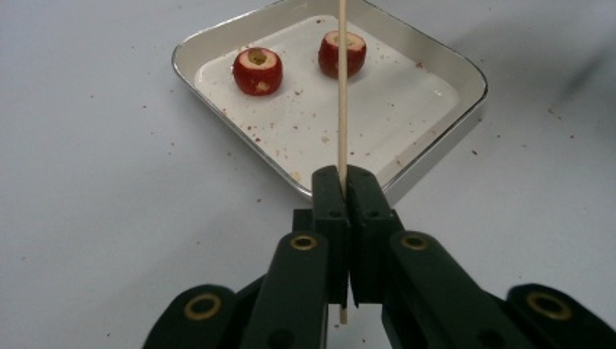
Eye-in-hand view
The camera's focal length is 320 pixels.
Of pixel column 238, row 119 and pixel column 109, row 53, which sits deeper in the scene? Tell me briefly.
It's pixel column 109, row 53.
What is the distance between the camera and pixel column 35, row 102 (centimeters)? Tell me briefly.
About 17.7 centimetres from the camera.
Tell me the distance between pixel column 70, row 284 and pixel column 66, row 239. (Unit: centimeters) Tell me briefly.
roughly 2.1 centimetres
Let me check the distance from pixel column 35, row 102 to pixel column 109, row 53. (Unit: centimeters) Tell me briefly.
They're about 5.4 centimetres apart.
Now find how far pixel column 80, row 83 is from pixel column 71, row 272. (Unit: centimeters) Tell me briefly.
I get 12.0 centimetres.
